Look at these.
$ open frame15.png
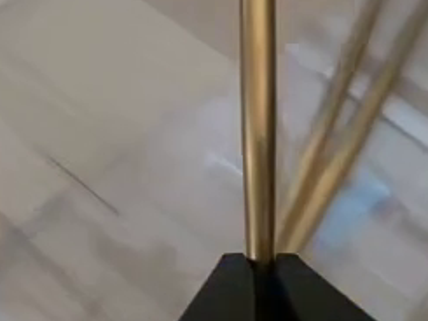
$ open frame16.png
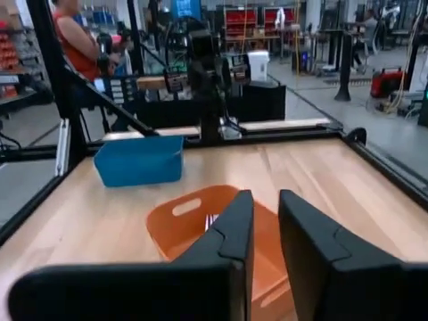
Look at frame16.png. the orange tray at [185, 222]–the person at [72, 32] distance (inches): 88.2
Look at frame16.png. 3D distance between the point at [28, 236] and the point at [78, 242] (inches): 3.7
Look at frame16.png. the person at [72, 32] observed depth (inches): 85.7
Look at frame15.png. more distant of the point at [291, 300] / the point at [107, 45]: point at [107, 45]
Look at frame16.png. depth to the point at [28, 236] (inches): 19.5
